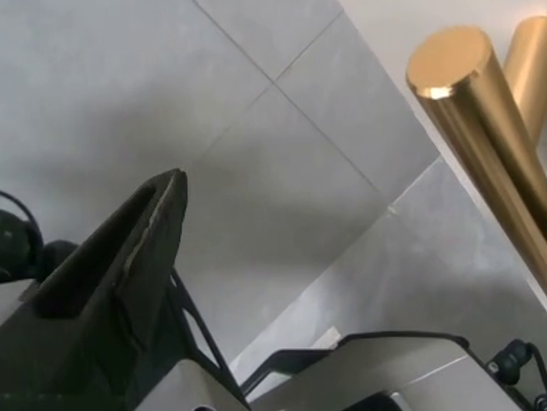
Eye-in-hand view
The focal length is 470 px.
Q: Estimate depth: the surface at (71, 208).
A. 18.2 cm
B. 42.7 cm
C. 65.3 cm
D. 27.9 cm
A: C
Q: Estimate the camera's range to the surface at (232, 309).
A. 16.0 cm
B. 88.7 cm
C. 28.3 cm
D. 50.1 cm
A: B
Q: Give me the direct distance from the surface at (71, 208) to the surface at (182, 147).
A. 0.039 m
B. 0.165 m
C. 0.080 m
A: B
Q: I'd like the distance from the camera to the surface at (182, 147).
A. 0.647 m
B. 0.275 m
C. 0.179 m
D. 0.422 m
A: A
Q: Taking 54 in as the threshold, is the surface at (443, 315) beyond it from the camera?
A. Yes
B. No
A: B
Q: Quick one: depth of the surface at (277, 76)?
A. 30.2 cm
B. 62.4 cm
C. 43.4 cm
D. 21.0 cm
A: B
